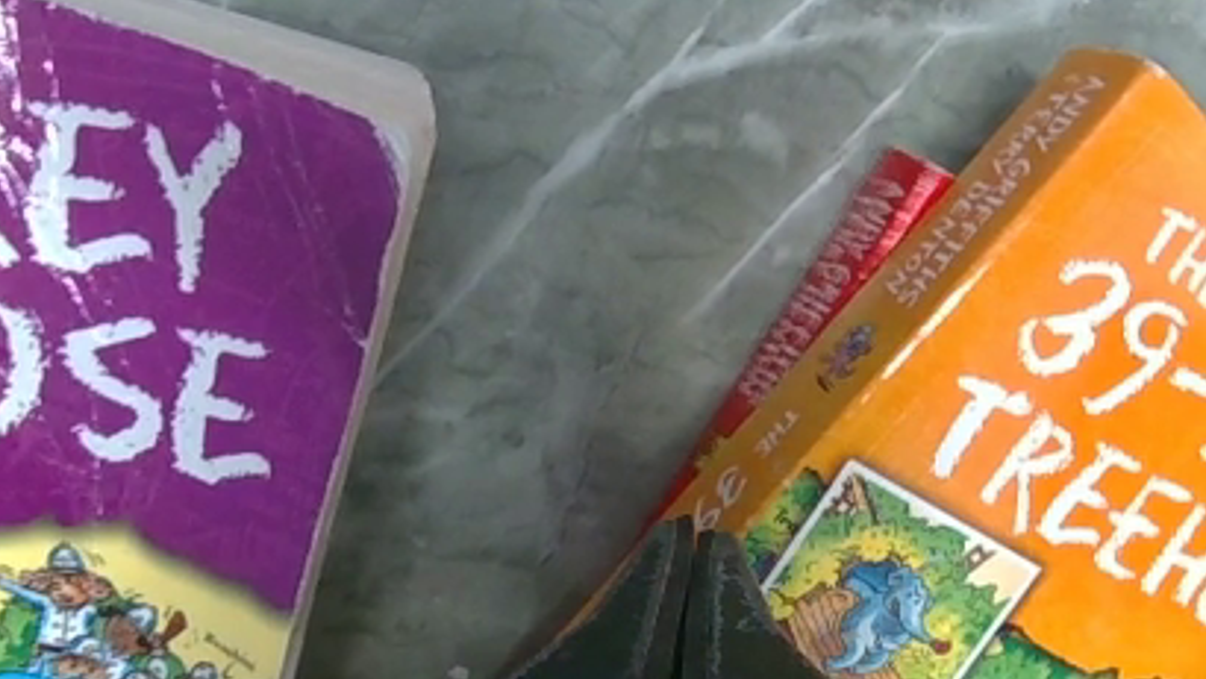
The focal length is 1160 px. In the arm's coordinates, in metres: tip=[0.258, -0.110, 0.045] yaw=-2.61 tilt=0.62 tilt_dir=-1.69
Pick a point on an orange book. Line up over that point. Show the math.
Orange book: at (1095, 498)
Spot straight below the gripper: (611, 442)
Offset right in the image ≈ 0.059 m
Offset up in the image ≈ -0.001 m
Image right, in the arm's axes = (cos(yaw), sin(yaw)) = (cos(-2.61), sin(-2.61)) = (-0.862, -0.507)
Image up, in the arm's axes = (-sin(yaw), cos(yaw)) = (0.507, -0.862)
Move = offset right × image right + offset up × image up = 0.059 × (-0.862, -0.507) + (-0.001) × (0.507, -0.862) = (-0.051, -0.029) m
Goal = tip + move = (0.258, -0.110) + (-0.051, -0.029) = (0.207, -0.139) m
Distance to move = √((-0.051)² + (-0.029)²) = 0.059 m
Lined up already (within 0.02 m)? 0.059 ≥ 0.02, so no
